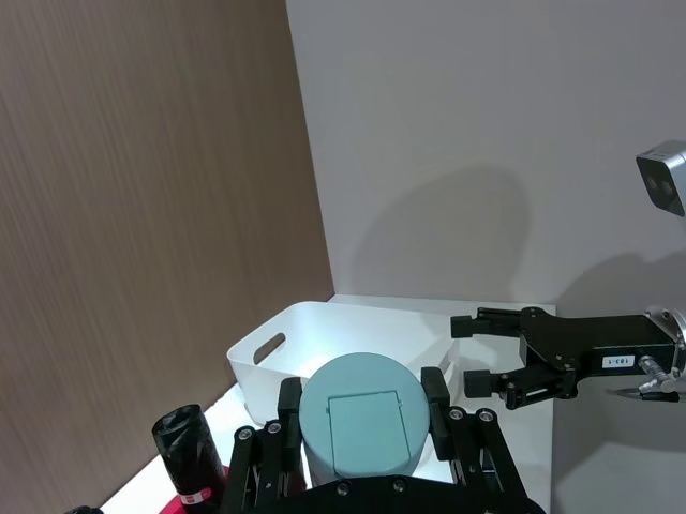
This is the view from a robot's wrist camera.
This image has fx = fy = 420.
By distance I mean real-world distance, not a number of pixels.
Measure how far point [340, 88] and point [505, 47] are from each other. ~32.0 centimeters
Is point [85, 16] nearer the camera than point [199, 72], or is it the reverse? point [85, 16]
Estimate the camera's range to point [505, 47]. ~72.0 centimeters
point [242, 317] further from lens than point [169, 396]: yes
